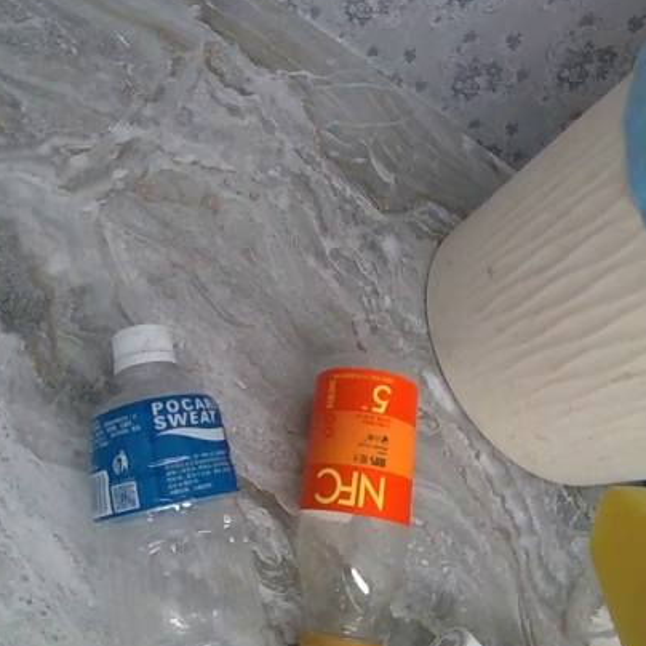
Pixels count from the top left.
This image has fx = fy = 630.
Is a rightward move in the image the correct choice for getting from the blue-labelled bottle seen at (162, 454) to the NFC bottle seen at (358, 454)? -> yes
In a copy of this image mirrored top-to-bottom, is the blue-labelled bottle seen at (162, 454) to the right or left of the NFC bottle seen at (358, 454)? -> left
